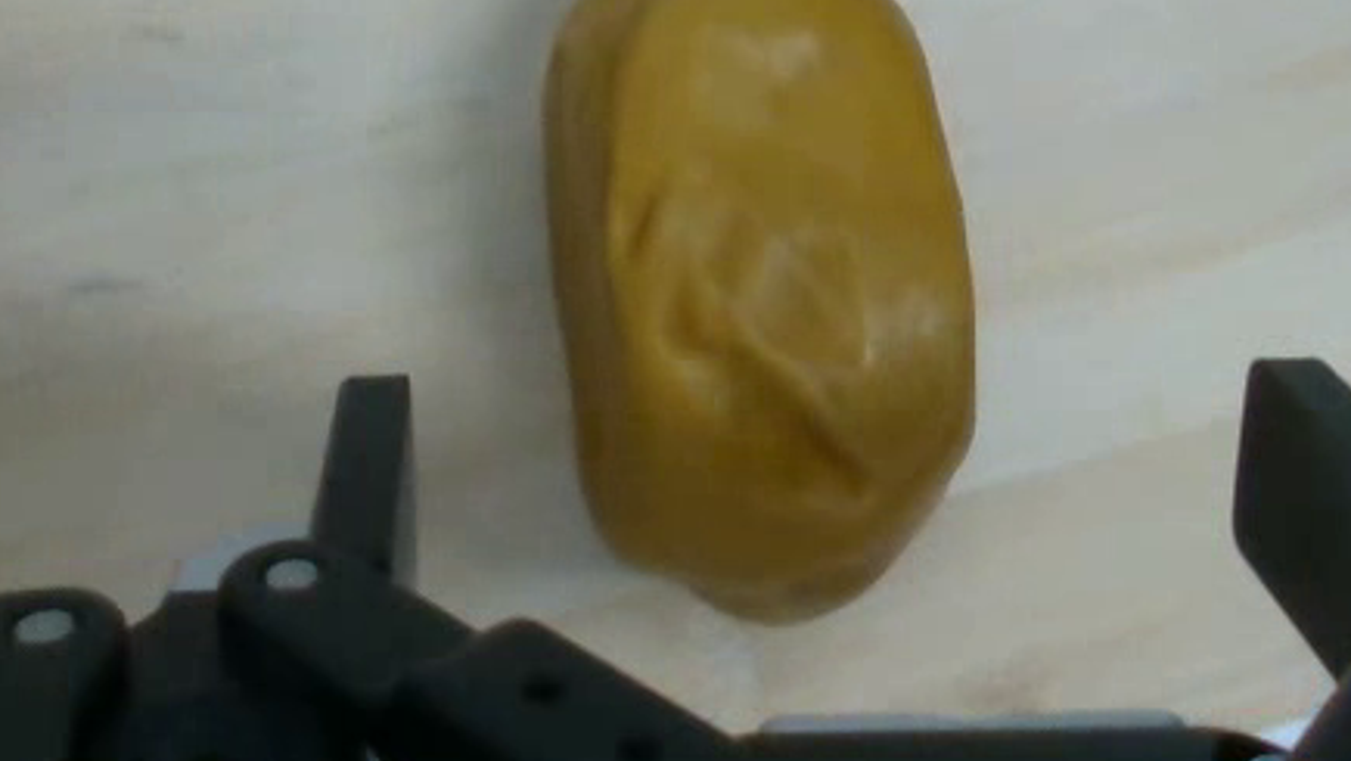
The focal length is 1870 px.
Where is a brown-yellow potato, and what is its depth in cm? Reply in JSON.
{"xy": [768, 256], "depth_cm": 20.4}
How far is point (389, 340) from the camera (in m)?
0.24
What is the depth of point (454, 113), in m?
0.25
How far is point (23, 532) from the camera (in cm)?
24.0
